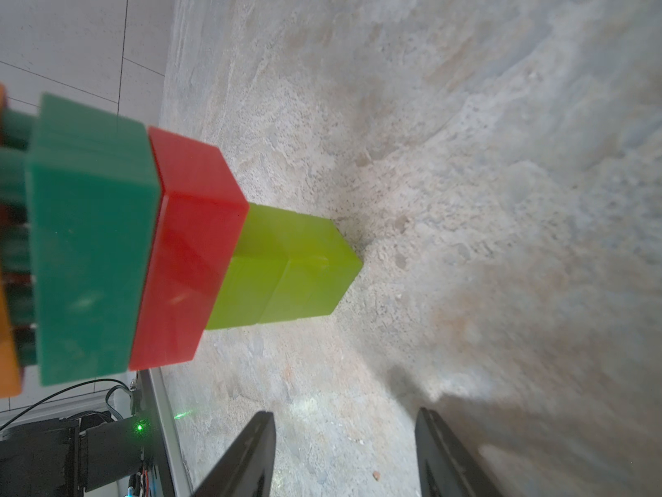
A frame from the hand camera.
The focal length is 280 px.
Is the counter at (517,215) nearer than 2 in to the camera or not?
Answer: Nope
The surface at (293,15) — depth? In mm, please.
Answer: 176 mm
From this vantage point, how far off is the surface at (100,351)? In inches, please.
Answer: 2.9 in
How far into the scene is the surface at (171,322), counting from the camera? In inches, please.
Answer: 3.1 in
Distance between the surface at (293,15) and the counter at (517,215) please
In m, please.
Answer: 0.174 m
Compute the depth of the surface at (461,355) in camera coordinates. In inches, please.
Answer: 3.4 in
